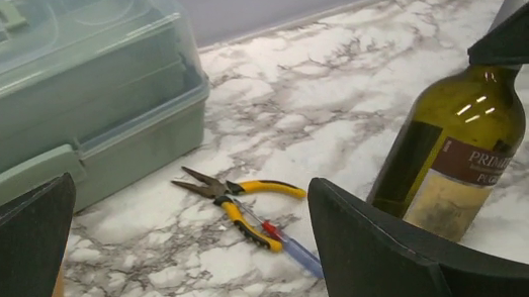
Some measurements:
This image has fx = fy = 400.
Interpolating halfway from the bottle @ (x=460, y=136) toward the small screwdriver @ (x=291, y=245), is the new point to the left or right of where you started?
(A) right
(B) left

(B)

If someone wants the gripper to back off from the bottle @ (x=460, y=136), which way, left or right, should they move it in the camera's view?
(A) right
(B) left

(B)

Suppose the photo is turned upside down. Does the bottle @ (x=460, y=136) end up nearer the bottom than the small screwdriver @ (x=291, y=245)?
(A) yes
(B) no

(A)

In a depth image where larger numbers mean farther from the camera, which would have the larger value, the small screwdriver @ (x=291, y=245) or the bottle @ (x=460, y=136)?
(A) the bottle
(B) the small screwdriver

(B)

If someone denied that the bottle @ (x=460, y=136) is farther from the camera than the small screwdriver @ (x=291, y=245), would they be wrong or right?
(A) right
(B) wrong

(A)

